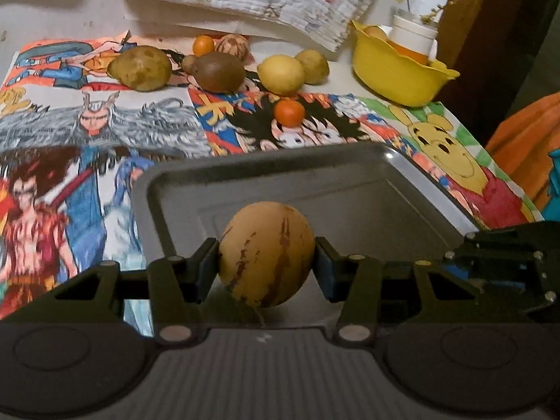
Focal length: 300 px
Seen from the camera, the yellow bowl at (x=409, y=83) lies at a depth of 45.4 centimeters.
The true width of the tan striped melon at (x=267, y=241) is 4.4 centimeters.
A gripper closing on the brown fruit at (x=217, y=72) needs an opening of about 6.3 centimeters.
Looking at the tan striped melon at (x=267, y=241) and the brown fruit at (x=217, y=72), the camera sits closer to the tan striped melon.
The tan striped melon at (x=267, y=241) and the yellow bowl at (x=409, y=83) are 43.8 centimeters apart.
